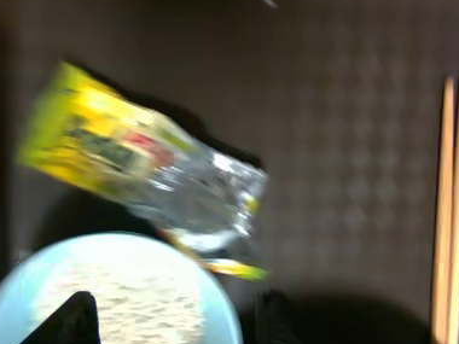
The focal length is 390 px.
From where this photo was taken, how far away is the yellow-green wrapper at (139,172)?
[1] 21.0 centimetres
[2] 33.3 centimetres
1
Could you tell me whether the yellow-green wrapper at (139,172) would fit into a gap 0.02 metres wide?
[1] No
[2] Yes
1
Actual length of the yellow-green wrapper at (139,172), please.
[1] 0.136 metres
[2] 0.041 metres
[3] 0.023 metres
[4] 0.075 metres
1
